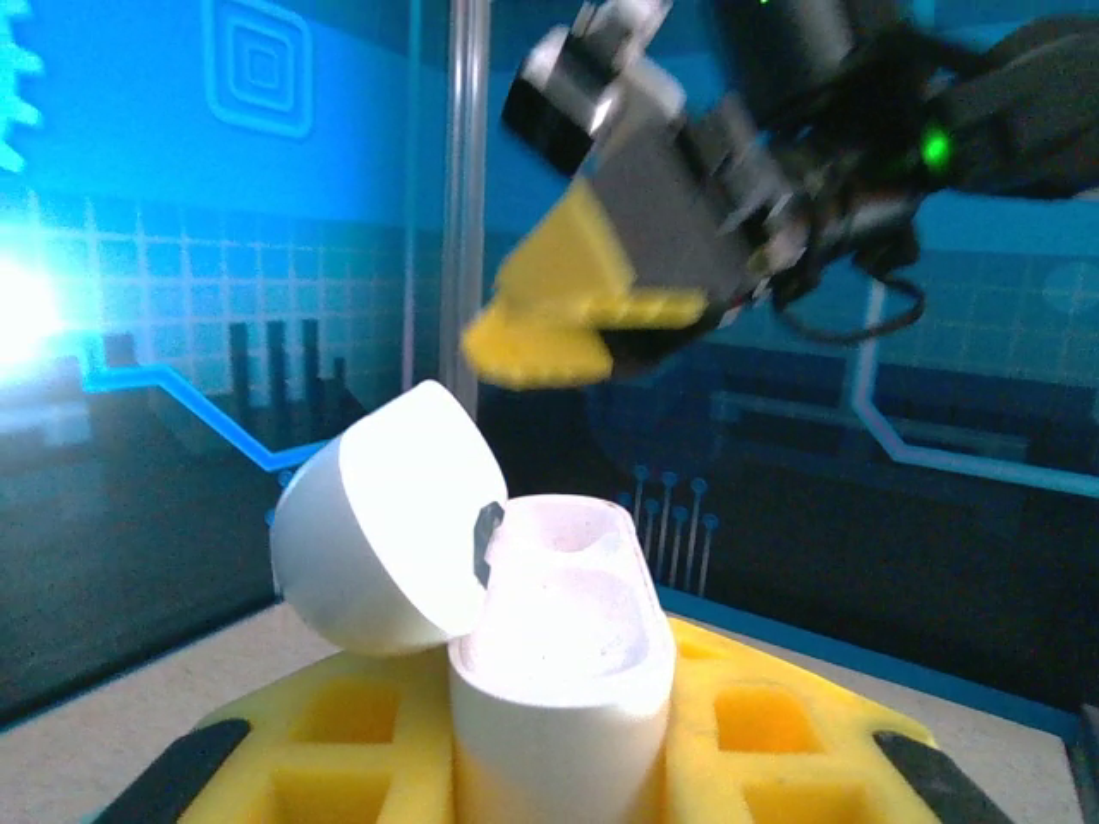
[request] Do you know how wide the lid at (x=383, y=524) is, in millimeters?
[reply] Around 21mm, I'd say.
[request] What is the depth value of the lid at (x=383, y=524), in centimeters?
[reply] 6.0cm from the camera.
